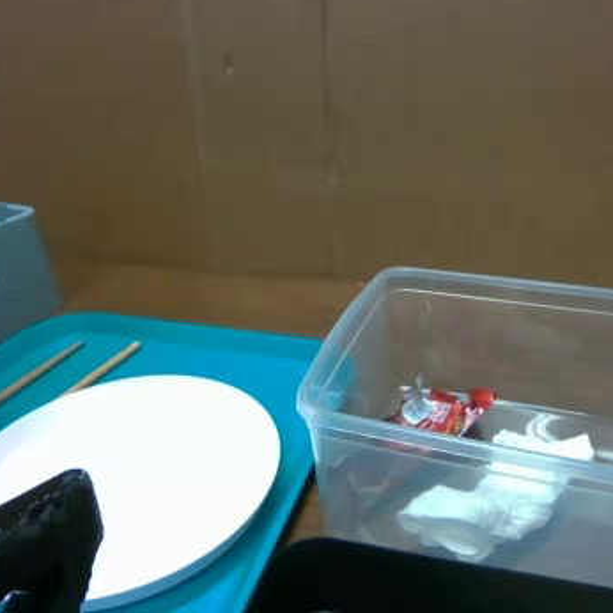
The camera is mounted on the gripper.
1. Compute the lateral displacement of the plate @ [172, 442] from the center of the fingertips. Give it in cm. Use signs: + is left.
13.2
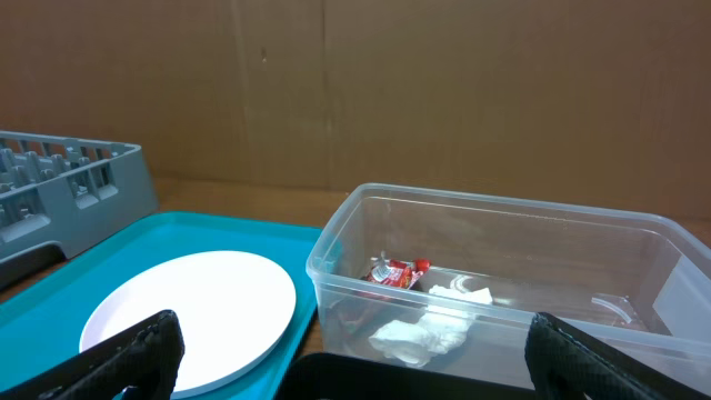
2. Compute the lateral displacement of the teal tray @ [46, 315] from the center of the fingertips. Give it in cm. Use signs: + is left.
30.8
